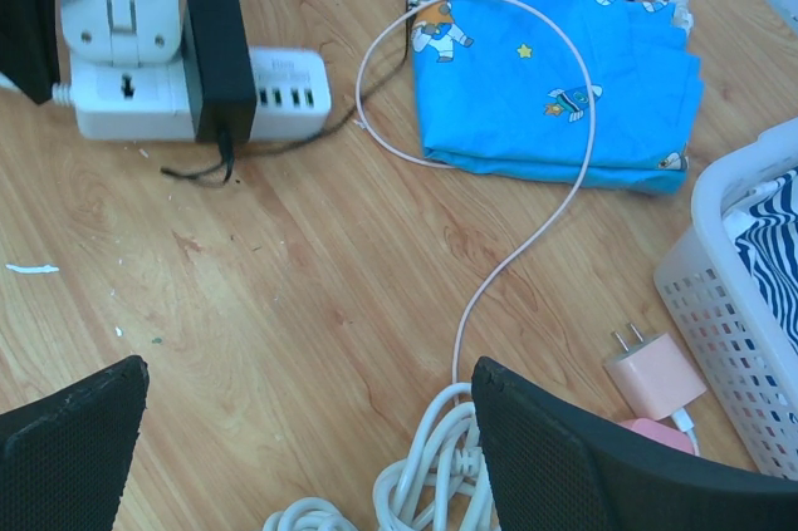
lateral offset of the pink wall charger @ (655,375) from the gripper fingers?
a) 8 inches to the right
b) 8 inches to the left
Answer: a) 8 inches to the right
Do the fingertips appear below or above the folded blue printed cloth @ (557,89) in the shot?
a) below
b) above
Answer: a) below
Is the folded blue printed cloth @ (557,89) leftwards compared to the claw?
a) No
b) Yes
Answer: a) No
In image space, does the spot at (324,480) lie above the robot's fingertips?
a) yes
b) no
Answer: b) no
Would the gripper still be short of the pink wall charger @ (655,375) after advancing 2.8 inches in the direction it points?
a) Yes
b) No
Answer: a) Yes
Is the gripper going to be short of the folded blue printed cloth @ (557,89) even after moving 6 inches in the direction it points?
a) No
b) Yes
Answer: b) Yes
